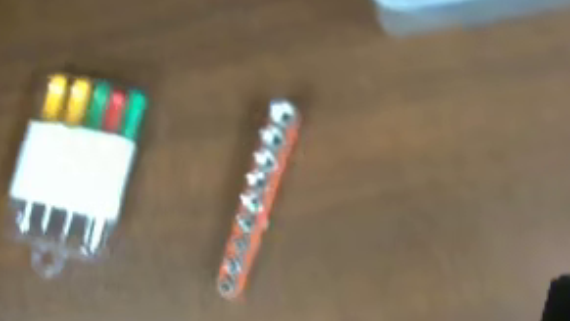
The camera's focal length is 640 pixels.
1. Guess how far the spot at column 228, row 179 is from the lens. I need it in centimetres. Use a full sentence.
The camera is separated from the spot at column 228, row 179 by 40.3cm.
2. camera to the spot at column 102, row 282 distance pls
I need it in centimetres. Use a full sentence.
From where the picture was taken, the spot at column 102, row 282 is about 40.9cm away.
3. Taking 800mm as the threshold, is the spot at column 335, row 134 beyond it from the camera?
No.
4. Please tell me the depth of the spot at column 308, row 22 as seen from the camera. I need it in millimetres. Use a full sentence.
From the lens, the spot at column 308, row 22 is about 403mm away.
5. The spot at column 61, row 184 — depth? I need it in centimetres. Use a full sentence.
From where the picture was taken, the spot at column 61, row 184 is about 38.8cm away.
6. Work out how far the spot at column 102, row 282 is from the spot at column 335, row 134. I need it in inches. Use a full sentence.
Measured in 3D, the distance from the spot at column 102, row 282 to the spot at column 335, row 134 is 6.9in.
